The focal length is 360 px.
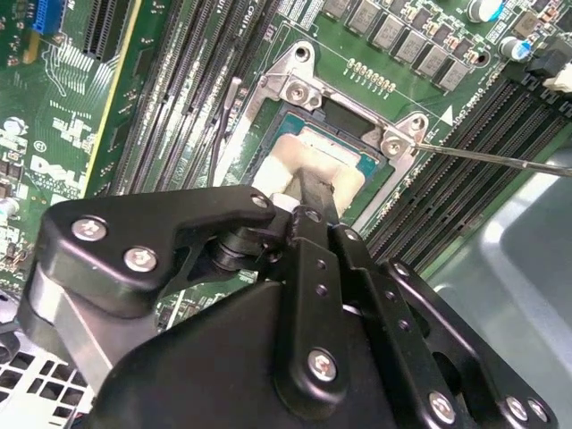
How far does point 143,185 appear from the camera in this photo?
162 mm

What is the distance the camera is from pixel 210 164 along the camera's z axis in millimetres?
158

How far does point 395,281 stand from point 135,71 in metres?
0.112

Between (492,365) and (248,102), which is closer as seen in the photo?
(492,365)

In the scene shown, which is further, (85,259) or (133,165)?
(133,165)

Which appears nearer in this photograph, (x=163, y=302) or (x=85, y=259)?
(x=85, y=259)

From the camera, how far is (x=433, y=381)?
75 mm

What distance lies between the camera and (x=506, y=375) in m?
0.093

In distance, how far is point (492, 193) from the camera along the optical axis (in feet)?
0.538

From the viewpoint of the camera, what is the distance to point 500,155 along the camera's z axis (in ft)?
0.504

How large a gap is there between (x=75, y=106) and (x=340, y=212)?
0.122 m

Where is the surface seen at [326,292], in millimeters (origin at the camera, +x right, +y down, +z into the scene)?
(10, 19, 85)

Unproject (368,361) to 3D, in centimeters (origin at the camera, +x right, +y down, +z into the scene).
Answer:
(1.9, 3.4, 8.0)

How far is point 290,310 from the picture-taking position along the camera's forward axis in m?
0.076

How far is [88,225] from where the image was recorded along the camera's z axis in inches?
2.80

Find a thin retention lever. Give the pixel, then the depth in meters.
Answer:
(492,156), 0.114 meters

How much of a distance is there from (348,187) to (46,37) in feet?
0.434

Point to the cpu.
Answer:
(335,150)

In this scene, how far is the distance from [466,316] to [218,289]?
12.8cm
